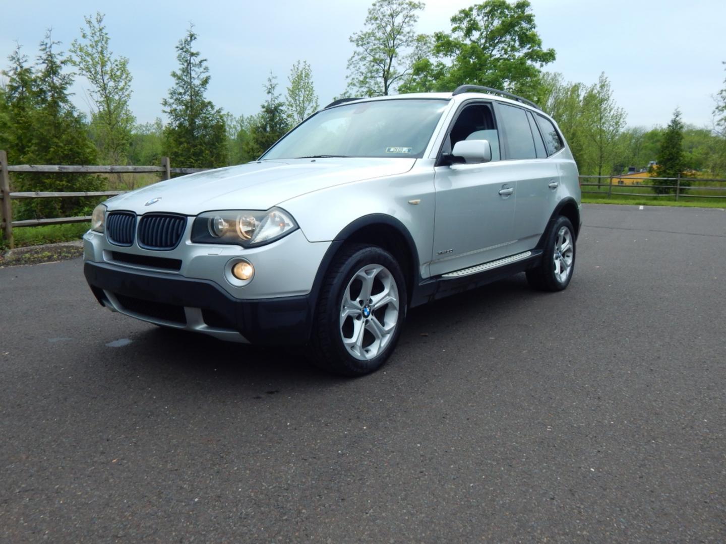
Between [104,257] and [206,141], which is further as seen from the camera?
[206,141]

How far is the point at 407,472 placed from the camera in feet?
8.21

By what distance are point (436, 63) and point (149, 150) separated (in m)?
24.2

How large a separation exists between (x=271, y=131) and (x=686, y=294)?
55.1ft

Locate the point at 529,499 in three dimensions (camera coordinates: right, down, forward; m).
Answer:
(0.64, 0.88, 2.31)

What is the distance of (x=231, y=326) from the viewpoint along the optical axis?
10.1 ft

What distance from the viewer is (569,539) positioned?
2.06 m

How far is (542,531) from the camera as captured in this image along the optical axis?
2111mm

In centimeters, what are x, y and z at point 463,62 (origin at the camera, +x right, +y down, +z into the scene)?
(543, -1132, 3231)

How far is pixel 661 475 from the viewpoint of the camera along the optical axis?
98.0 inches

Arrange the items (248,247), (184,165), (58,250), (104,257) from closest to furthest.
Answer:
1. (248,247)
2. (104,257)
3. (58,250)
4. (184,165)

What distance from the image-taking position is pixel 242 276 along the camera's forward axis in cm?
301

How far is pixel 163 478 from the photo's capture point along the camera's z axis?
245 centimetres

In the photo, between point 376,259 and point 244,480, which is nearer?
point 244,480

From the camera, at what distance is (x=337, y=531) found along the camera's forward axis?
211 centimetres

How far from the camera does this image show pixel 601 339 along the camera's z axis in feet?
14.7

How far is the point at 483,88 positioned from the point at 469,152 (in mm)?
1592

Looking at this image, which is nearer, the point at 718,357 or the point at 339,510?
the point at 339,510

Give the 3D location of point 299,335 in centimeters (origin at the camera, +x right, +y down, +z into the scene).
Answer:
(-33, 34, 316)

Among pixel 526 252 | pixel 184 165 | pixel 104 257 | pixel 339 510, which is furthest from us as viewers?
pixel 184 165

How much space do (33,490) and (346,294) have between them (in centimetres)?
176

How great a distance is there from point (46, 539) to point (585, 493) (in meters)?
1.98

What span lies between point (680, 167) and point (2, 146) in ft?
117
